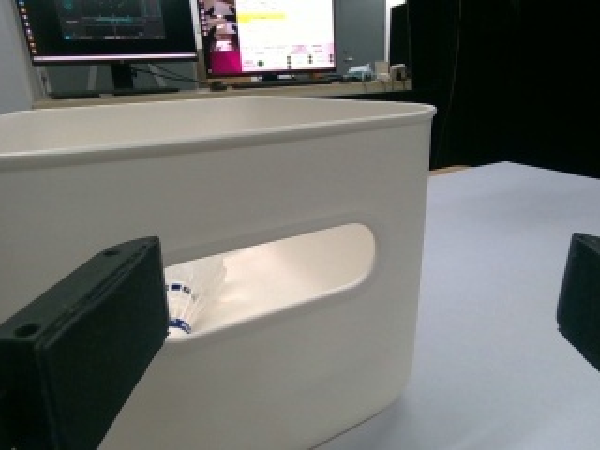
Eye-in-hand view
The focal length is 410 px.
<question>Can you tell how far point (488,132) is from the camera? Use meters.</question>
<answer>1.381 m</answer>
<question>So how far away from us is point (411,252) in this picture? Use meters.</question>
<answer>0.173 m</answer>
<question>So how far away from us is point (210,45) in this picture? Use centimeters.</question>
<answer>173.3 cm</answer>
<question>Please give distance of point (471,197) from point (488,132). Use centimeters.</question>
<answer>98.9 cm</answer>
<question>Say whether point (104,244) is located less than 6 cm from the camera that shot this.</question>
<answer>no</answer>
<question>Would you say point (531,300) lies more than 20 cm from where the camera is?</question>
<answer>yes</answer>
